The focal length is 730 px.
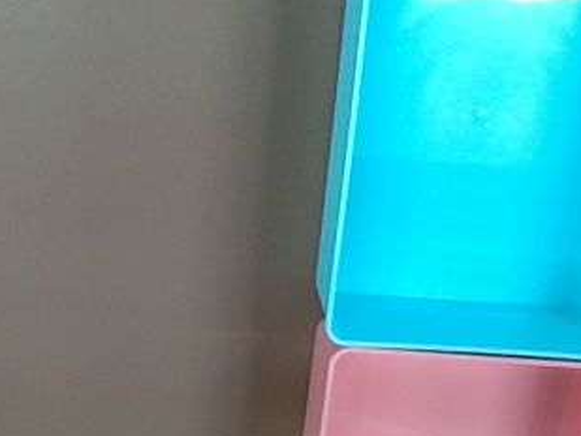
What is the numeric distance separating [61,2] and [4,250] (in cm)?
19.9

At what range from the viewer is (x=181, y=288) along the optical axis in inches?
23.19

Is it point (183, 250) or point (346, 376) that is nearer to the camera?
point (183, 250)

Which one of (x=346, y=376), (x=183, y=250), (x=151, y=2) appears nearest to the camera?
(x=151, y=2)

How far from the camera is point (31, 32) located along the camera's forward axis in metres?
0.538

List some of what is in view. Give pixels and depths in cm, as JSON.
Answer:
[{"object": "blue bin", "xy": [512, 134], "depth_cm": 60.6}]

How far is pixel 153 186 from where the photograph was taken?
57.1cm

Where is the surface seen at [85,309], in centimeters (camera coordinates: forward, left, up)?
(58.0, 16.9, -7.5)

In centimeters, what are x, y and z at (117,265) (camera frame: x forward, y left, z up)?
(57.8, 14.1, -3.9)

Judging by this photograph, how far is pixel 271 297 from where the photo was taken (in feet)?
1.972

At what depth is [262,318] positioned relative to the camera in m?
0.603

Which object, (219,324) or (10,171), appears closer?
(10,171)

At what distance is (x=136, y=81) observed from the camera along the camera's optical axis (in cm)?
55.5

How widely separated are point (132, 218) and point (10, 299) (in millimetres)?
123

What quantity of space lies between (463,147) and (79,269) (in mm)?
320

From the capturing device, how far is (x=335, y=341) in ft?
1.681

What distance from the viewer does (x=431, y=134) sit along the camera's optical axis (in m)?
0.598

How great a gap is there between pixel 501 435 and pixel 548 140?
0.252m
